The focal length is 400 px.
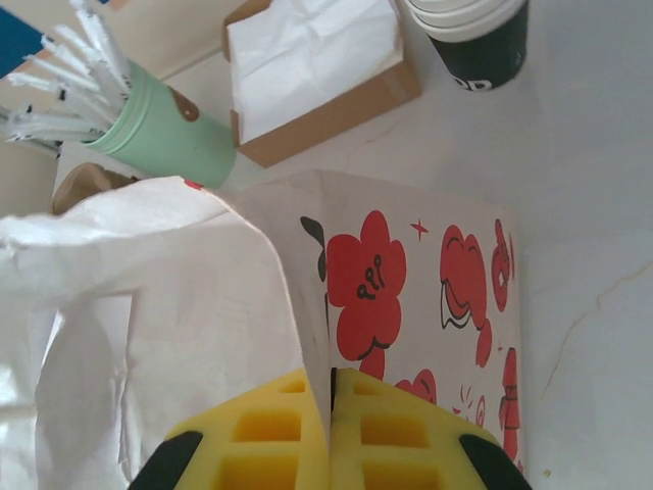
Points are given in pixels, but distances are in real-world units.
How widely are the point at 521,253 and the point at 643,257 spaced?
0.080 metres

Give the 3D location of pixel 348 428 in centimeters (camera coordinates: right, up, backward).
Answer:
(0.4, -3.0, -6.5)

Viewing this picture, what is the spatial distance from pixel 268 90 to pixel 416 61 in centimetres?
16.9

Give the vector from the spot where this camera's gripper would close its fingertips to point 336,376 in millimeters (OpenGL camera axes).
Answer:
(1, 6, 10)

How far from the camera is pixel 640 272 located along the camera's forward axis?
28.6cm

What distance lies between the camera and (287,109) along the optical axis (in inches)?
17.41

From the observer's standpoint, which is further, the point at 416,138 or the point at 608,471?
the point at 416,138

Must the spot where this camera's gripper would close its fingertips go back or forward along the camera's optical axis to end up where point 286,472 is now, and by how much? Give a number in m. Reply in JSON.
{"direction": "back", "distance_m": 0.035}

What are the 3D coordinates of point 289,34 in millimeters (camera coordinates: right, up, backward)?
(-41, 247, -467)

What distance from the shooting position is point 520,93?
1.183 feet

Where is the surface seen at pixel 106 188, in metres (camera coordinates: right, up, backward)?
(-0.262, 0.068, -0.479)

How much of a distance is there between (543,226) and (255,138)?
0.977 ft

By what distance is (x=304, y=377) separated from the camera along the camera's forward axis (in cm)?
8.6

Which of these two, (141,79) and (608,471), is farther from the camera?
(141,79)

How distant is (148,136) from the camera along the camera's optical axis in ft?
1.409

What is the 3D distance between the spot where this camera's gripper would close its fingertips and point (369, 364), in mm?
19

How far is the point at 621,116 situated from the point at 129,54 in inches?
26.55

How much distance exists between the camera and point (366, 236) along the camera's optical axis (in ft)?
0.369

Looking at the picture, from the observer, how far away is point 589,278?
0.300 meters

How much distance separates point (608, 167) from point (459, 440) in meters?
0.334

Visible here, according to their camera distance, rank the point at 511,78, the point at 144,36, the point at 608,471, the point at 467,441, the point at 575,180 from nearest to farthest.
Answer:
the point at 467,441, the point at 608,471, the point at 575,180, the point at 511,78, the point at 144,36

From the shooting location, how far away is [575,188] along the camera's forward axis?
32.0 centimetres

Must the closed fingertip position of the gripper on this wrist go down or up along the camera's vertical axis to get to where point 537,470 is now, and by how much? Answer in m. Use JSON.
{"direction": "down", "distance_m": 0.129}

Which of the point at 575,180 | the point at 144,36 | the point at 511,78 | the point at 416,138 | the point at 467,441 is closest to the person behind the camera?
the point at 467,441

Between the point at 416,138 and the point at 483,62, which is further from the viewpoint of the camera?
the point at 416,138

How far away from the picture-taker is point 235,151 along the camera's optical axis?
52.9 centimetres

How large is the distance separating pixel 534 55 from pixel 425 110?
105 mm
